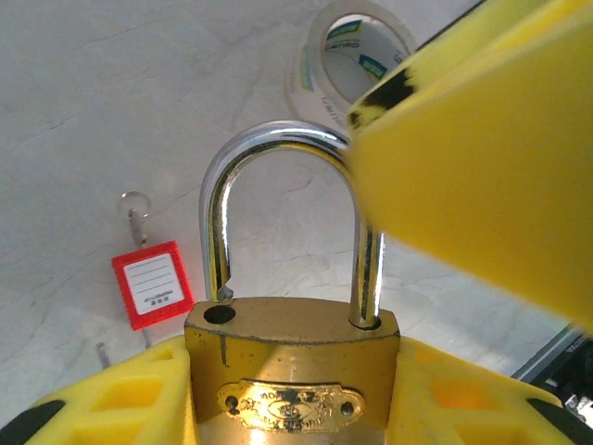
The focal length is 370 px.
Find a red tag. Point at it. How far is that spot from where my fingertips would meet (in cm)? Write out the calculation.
Where the fingertips would meet: pixel (294, 361), depth ~ 9.3 cm
Red tag: pixel (153, 284), depth ~ 21.7 cm
Ahead = object depth - fingertip depth = 21.7 - 9.3 = 12.4 cm
Right of the fingertips ~ -8.3 cm
Down from the fingertips ~ 0.1 cm
Distance = sqrt(ahead**2 + right**2 + down**2) = sqrt(12.4**2 + (-8.3)**2 + 0.1**2) = 14.9 cm
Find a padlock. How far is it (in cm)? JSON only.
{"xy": [292, 371], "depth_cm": 7.3}
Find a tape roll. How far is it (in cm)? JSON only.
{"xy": [358, 56], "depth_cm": 31.4}
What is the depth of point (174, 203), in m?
0.248
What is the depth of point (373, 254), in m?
0.075
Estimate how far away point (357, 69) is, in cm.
31.9
